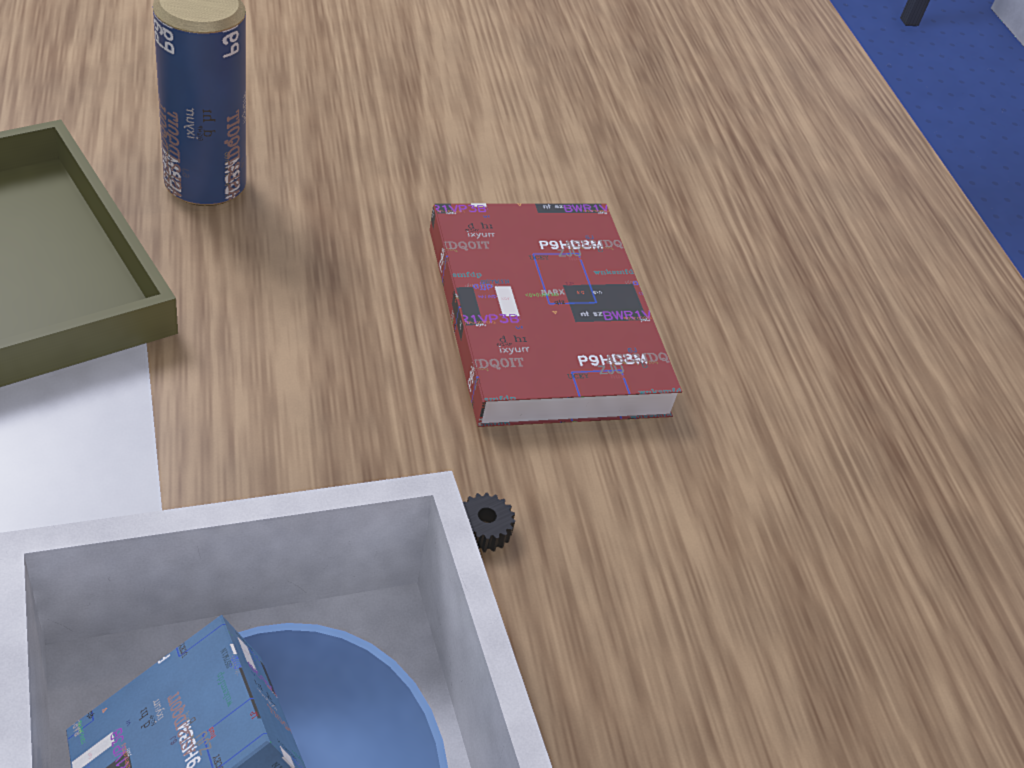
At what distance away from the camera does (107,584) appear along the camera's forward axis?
1.702ft

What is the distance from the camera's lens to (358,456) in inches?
25.53

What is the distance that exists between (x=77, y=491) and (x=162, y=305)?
121 millimetres

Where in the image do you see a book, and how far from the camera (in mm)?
[549, 315], 719 mm

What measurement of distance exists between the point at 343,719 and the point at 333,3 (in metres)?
0.673

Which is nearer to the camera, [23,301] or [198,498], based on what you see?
[198,498]

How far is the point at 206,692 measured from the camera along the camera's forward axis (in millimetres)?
429

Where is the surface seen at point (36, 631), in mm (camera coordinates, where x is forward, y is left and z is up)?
(503, 203, -106)

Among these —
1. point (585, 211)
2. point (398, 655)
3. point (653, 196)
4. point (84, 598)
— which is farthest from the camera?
point (653, 196)

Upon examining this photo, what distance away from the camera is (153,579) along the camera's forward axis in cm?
52.6

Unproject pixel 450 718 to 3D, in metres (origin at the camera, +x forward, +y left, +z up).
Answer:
(0.545, 0.028, -0.155)

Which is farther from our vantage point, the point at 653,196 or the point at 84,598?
the point at 653,196

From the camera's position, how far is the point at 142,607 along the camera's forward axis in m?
0.539

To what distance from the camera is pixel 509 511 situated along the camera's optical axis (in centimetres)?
62.3

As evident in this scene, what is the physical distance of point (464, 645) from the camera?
1.698ft

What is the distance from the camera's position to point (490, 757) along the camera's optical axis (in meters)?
0.497

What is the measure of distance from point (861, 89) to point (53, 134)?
0.656 m

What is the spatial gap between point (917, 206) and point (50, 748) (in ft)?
2.332
